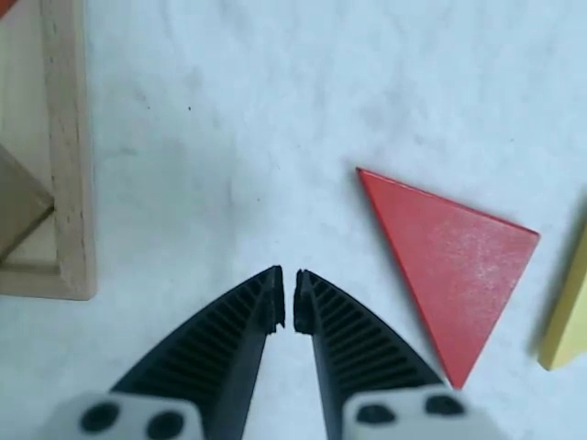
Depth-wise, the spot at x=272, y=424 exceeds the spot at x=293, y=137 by 0.03 meters.
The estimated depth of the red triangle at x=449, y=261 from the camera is 0.15 meters.
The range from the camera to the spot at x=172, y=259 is 0.15 meters.
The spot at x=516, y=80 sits 0.14 meters from the camera.
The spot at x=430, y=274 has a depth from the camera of 0.15 meters.
